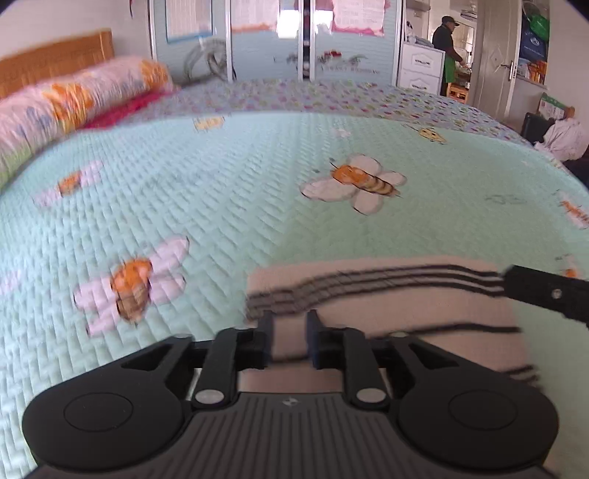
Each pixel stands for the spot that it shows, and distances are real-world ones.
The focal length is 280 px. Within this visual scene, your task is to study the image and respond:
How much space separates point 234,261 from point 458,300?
8.03 inches

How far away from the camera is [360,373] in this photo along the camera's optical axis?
0.07 metres

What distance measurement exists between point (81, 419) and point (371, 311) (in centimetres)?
14.9

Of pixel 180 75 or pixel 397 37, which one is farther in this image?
pixel 180 75

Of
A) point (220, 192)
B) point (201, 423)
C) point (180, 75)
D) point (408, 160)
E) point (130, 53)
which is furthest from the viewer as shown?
point (180, 75)

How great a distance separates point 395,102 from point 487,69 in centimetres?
224.0

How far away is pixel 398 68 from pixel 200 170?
2.13m

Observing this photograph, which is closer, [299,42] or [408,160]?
[408,160]

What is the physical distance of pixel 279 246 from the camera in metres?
0.28

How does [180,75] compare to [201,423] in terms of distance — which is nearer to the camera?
[201,423]

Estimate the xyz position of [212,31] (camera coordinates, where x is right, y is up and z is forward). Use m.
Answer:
(-0.626, 1.800, 1.661)

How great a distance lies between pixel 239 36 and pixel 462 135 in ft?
6.50

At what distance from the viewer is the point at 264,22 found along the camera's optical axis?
1597 mm

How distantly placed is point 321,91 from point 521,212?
86.4 cm

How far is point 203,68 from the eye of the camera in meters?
1.89

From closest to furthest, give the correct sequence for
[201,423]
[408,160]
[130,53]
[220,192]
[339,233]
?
1. [201,423]
2. [339,233]
3. [220,192]
4. [408,160]
5. [130,53]

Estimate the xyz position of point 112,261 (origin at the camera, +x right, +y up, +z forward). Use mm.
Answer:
(-204, -12, 270)

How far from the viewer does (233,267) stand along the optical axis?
10.35 inches

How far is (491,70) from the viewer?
1676 mm

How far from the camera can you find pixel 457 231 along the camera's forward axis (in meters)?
0.30

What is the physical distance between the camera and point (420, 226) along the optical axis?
311 mm

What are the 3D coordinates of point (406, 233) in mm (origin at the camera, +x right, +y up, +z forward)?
(137, 20, 300)

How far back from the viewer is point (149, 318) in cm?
21.7
